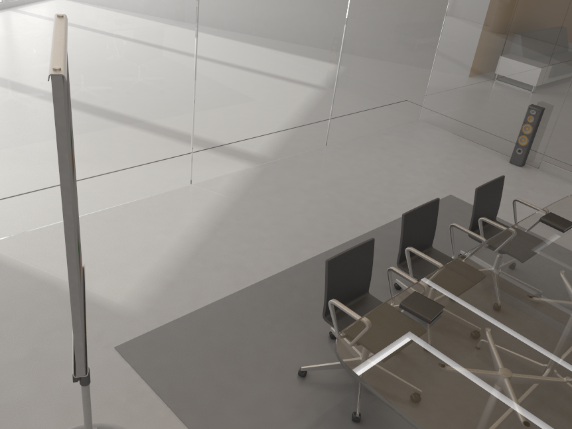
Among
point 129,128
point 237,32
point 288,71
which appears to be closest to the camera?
point 129,128

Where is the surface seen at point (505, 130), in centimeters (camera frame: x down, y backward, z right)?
(-101, -708, 263)

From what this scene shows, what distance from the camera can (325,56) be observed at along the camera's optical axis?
6.06 m

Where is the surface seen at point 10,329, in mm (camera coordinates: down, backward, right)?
(711, -3607, -1693)

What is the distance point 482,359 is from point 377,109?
4751mm

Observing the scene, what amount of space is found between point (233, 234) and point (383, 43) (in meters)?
3.13

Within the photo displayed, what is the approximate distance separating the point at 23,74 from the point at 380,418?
126 inches

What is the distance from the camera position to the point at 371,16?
6291 mm

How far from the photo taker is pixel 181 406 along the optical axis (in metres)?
3.24

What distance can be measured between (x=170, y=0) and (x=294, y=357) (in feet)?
9.32

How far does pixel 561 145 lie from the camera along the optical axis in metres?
6.64

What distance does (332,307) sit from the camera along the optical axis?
3.22m

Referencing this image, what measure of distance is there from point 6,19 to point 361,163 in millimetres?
3788

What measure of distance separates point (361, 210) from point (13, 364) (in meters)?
3.24

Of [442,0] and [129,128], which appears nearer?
[129,128]

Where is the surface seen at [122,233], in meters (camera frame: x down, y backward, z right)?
(0.15, -4.68, -1.30)

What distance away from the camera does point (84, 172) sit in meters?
4.67

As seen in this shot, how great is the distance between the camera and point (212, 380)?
344 cm

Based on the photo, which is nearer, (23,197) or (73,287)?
(73,287)

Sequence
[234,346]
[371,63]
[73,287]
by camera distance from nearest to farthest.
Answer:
[73,287] < [234,346] < [371,63]

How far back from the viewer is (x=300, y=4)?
551cm

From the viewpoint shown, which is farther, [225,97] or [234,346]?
[225,97]

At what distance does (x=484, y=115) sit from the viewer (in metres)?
7.23
